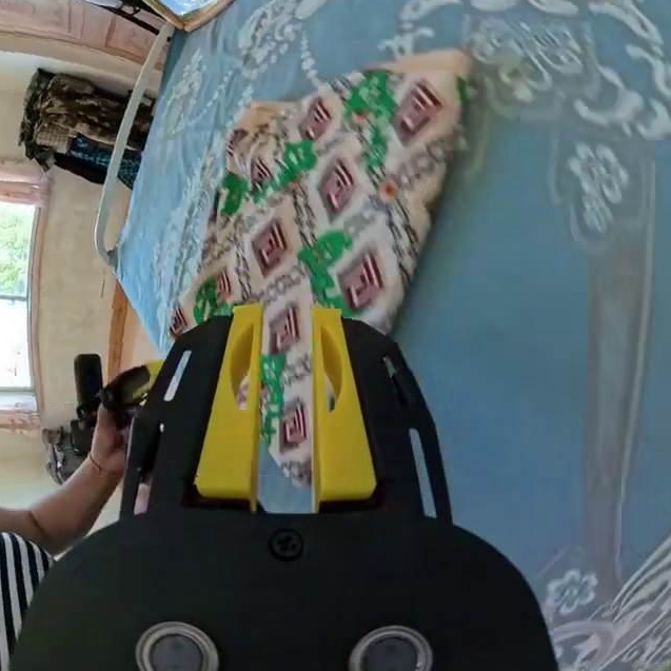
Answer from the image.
Pick the farther one: point (125, 255) or point (474, 415). Reply in plain English. The more distant is point (125, 255).
Find the real distance, not the image one, between point (68, 202) and point (209, 478). Reply in plain English. Just about 3.676 metres.
Quick one: depth of point (209, 478)? Reply in plain English. I'd estimate 0.060 metres.
